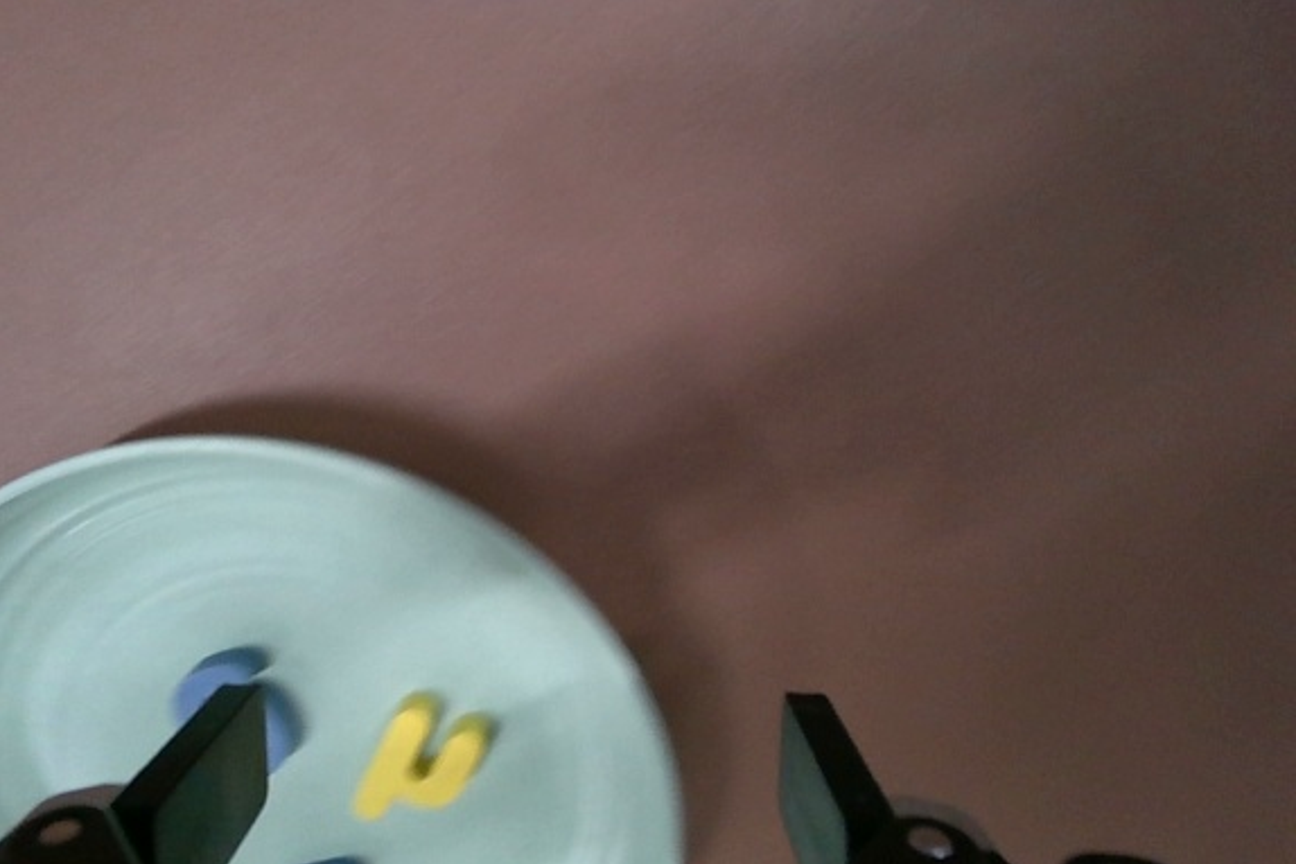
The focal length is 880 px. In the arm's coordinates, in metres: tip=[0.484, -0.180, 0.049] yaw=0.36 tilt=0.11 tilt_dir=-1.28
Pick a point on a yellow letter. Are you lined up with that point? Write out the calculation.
Yellow letter: pixel (416, 777)
Going straight down, the gripper lands at: (538, 629)
Error right in the picture ≈ -0.032 m
Error up in the picture ≈ -0.039 m
Picture right, in the arm's axes = (cos(yaw), sin(yaw)) = (cos(0.36), sin(0.36)) = (0.936, 0.352)
Picture up, in the arm's axes = (-sin(yaw), cos(yaw)) = (-0.352, 0.936)
Move = error right · picture right + error up · picture up = -0.032 · (0.936, 0.352) + (-0.039) · (-0.352, 0.936) = (-0.016, -0.048) m
Target = tip + move = (0.484, -0.180) + (-0.016, -0.048) = (0.468, -0.228) m
Length of the move = √((-0.016)² + (-0.048)²) = 0.051 m
Lined up (within 0.02 m)? 0.051 ≥ 0.02, so no
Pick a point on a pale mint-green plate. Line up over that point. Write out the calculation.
Pale mint-green plate: pixel (19, 659)
Going straight down, the gripper lands at: (538, 629)
Error right in the picture ≈ -0.132 m
Error up in the picture ≈ -0.009 m
Picture right, in the arm's axes = (cos(yaw), sin(yaw)) = (cos(0.36), sin(0.36)) = (0.936, 0.352)
Picture up, in the arm's axes = (-sin(yaw), cos(yaw)) = (-0.352, 0.936)
Move = error right · picture right + error up · picture up = -0.132 · (0.936, 0.352) + (-0.009) · (-0.352, 0.936) = (-0.120, -0.055) m
Target = tip + move = (0.484, -0.180) + (-0.120, -0.055) = (0.364, -0.235) m
Length of the move = √((-0.120)² + (-0.055)²) = 0.132 m
Lined up before the move (within 0.02 m)? 0.132 ≥ 0.02, so no
